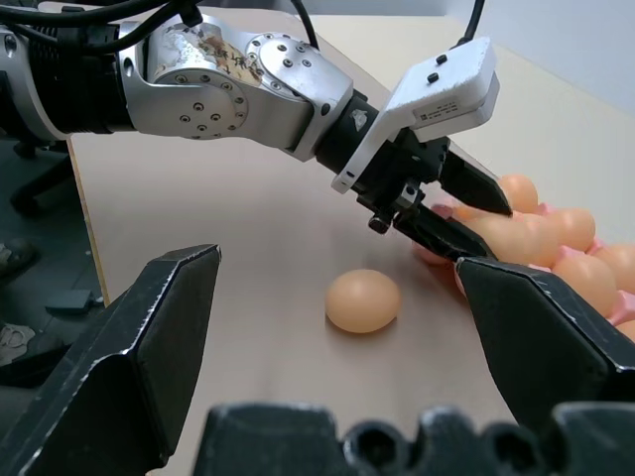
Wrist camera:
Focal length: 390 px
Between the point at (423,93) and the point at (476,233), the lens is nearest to the point at (423,93).
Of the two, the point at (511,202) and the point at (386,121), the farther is the point at (511,202).
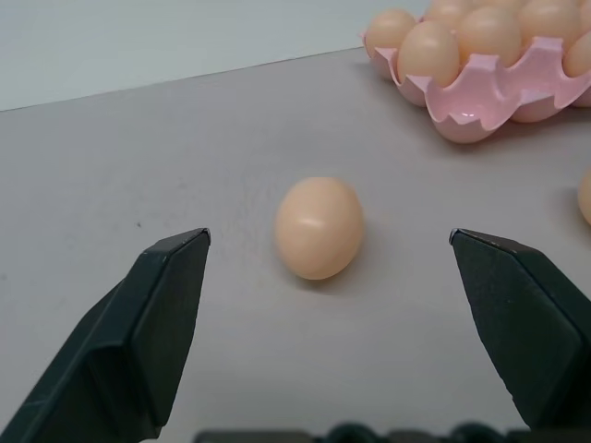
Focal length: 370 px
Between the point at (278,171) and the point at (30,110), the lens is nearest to the point at (278,171).
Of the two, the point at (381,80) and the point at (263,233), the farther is the point at (381,80).
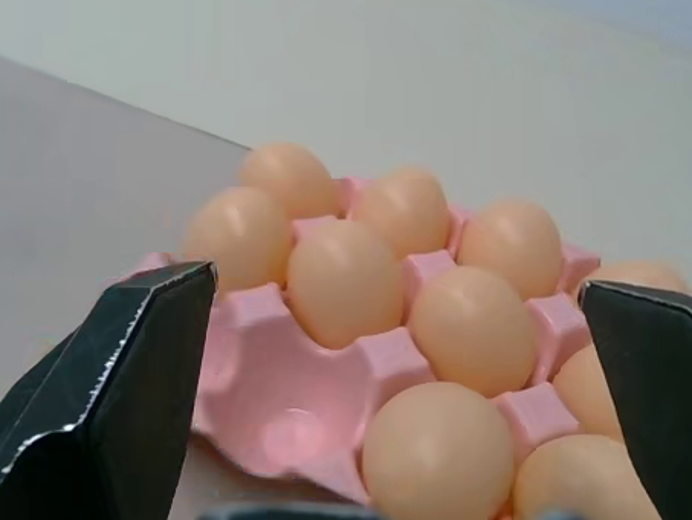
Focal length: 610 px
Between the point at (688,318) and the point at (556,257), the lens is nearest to the point at (688,318).
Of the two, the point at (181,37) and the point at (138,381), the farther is the point at (181,37).
